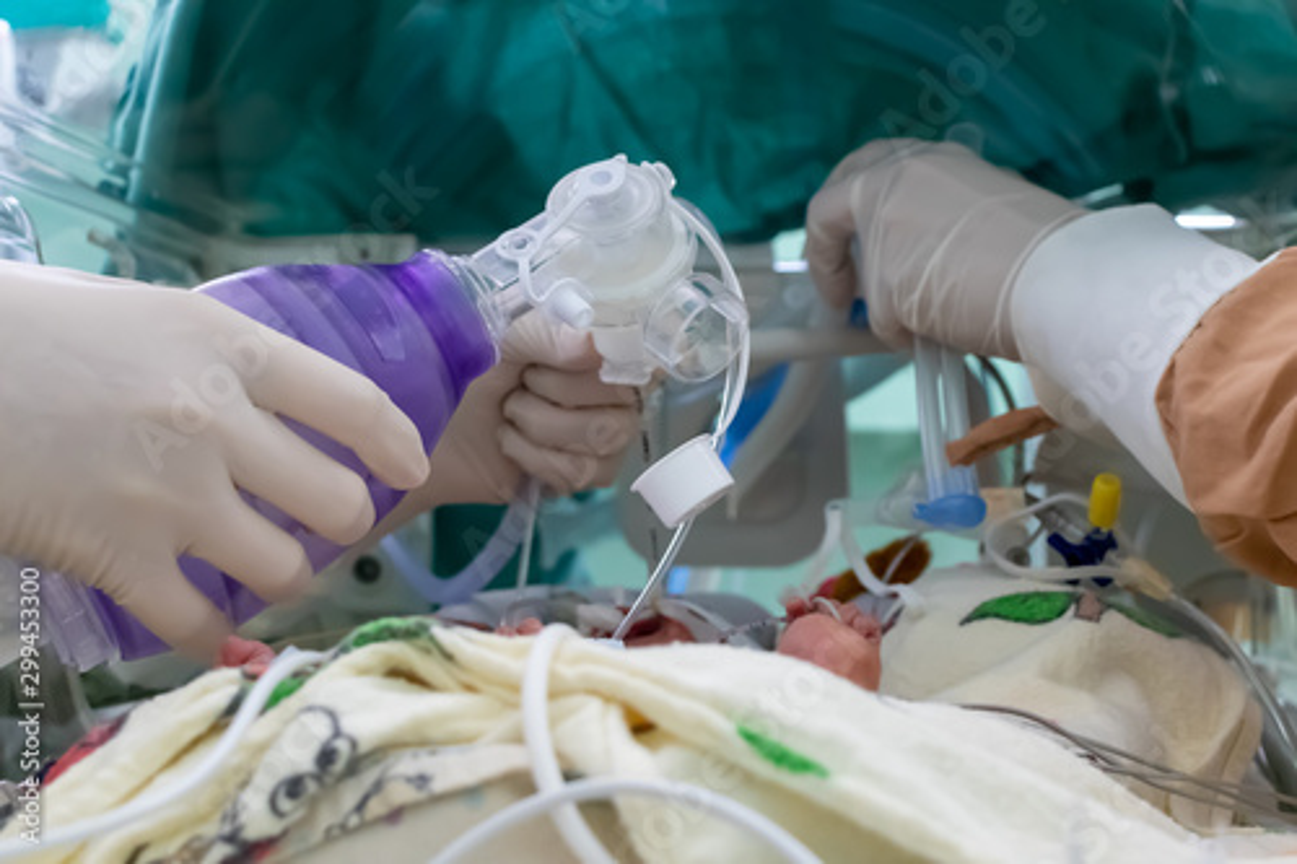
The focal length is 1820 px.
> 60 mm: is the latex glove at x=929, y=242 wider than that?
yes
> What's the range from the camera to the latex glove at x=929, y=242? Reply in plain English.
I'd say 819 mm.
